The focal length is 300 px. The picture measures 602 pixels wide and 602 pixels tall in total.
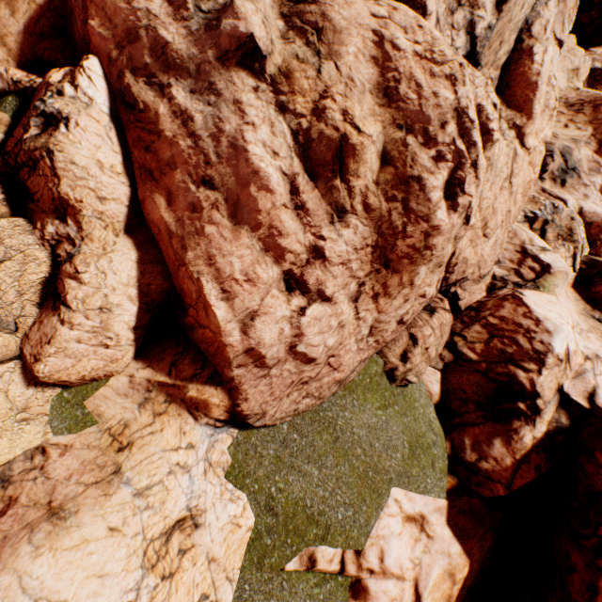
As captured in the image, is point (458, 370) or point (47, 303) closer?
point (47, 303)

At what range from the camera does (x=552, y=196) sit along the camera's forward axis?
515 inches

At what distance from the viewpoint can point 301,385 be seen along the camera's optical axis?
20.0 feet

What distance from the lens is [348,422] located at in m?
6.61

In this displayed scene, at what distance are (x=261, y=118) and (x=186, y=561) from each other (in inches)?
286

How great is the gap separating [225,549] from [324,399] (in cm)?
317

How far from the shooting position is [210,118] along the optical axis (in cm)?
486

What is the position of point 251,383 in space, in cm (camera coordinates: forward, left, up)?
(555, 91, -152)

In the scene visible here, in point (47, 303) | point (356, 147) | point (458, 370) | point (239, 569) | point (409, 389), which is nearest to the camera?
point (356, 147)

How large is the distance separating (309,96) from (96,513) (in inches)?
279

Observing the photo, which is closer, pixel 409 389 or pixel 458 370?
pixel 409 389

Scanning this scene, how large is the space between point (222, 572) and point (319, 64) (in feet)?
28.9

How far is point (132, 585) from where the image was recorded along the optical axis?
13.1 ft

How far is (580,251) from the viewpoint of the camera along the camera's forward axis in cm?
1259

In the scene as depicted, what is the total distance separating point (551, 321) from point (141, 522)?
10.0m

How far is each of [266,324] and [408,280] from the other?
9.36 ft

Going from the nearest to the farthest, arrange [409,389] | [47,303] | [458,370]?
[47,303], [409,389], [458,370]

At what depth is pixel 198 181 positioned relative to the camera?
16.4 feet

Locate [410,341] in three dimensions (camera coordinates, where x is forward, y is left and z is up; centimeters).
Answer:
(750, -273, -102)

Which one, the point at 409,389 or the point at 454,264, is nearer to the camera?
the point at 409,389

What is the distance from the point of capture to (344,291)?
543 cm

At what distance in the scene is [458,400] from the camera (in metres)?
7.93

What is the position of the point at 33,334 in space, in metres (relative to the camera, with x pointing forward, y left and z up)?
(5.00, 4.44, -0.55)
